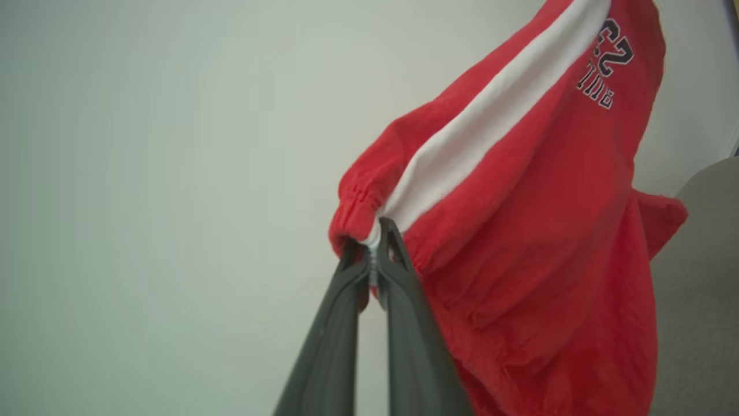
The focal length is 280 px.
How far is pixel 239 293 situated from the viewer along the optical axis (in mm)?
320

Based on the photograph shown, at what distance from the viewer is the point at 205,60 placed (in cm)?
31.5

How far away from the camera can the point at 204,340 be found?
0.306 metres

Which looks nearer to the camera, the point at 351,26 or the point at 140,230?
the point at 140,230

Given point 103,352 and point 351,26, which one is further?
point 351,26

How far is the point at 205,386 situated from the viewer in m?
0.303

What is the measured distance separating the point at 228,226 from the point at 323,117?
173 millimetres

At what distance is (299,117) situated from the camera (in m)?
0.340

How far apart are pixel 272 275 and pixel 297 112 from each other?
0.199 m

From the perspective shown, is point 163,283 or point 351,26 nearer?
point 163,283

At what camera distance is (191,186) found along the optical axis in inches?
12.31

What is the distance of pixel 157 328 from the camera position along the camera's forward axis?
299mm

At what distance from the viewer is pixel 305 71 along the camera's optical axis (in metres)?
0.339

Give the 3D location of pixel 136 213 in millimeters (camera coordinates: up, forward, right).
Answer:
(10, 300, -256)

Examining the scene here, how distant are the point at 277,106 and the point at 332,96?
0.068 meters

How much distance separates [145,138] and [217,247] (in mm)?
145

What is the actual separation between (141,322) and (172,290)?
4.6cm

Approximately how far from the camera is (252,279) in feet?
1.067

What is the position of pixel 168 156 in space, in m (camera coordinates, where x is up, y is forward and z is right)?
(0.074, 0.308, -0.224)

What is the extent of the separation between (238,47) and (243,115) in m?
0.080

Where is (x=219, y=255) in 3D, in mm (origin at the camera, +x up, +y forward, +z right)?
(-37, 317, -170)
